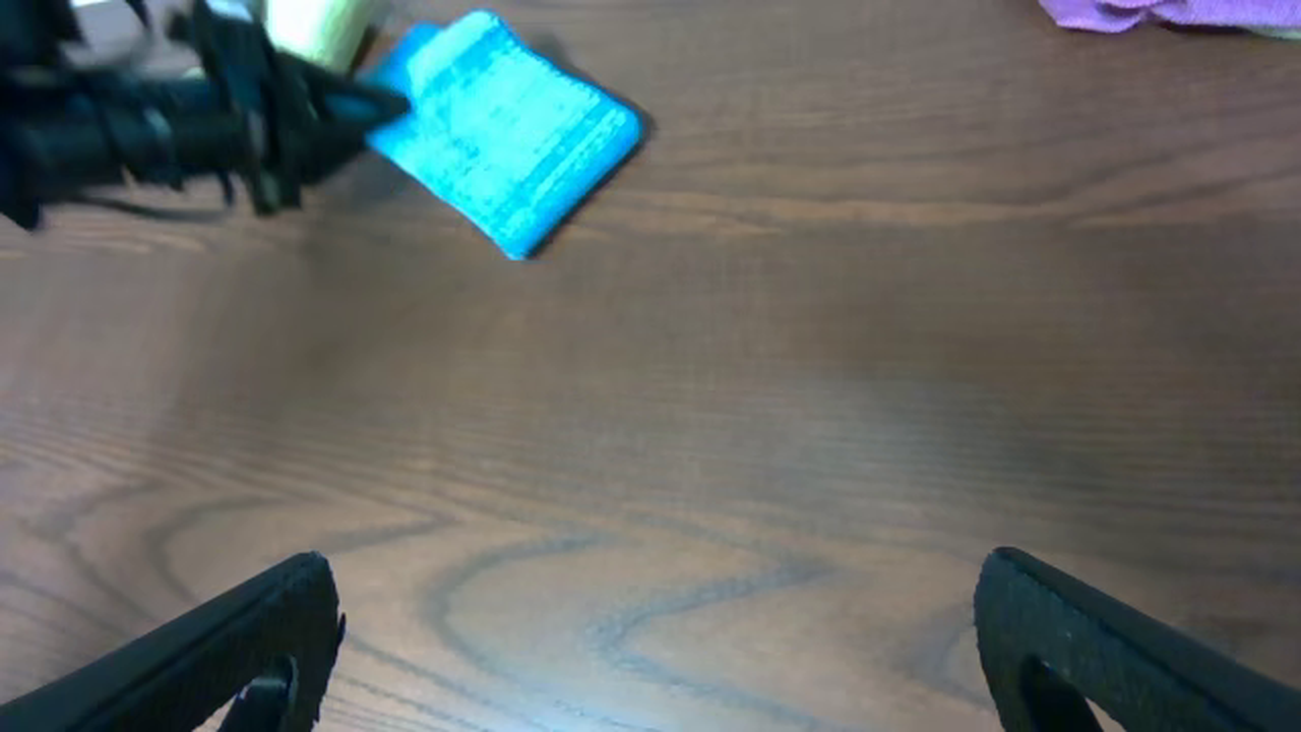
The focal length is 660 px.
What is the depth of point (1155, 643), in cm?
6.5
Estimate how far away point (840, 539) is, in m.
0.299
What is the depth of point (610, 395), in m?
0.362
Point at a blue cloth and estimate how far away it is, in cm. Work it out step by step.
Location: (513, 135)
Edges: (437, 193), (544, 60)
Apparent size = sqrt((544 - 437)**2 + (193 - 60)**2) = 171 px
Physical size ~ 11.2 cm
Distance from the camera = focal length * physical size / apparent size = 660 * 11.2 / 171 = 43.2 cm
